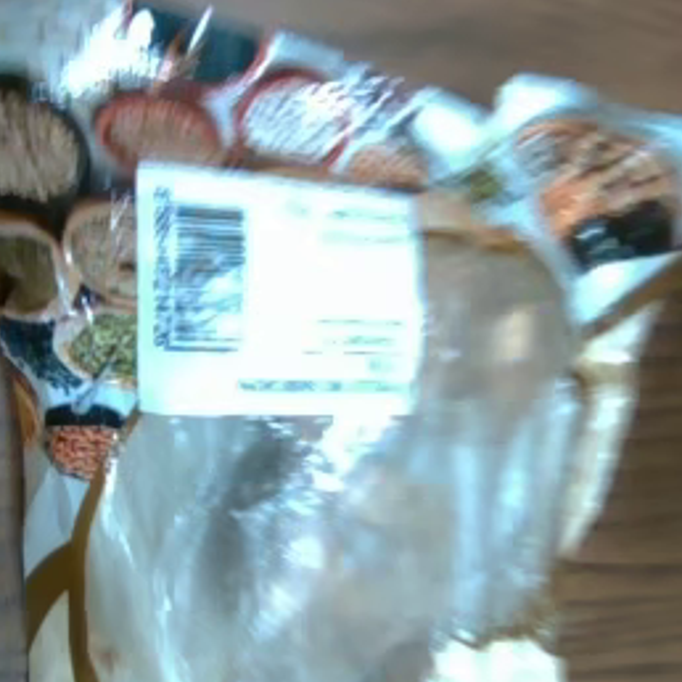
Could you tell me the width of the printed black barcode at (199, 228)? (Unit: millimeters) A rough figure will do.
17 millimetres

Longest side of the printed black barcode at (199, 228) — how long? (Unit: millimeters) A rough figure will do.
27 millimetres

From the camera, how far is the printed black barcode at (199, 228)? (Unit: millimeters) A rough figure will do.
165 millimetres

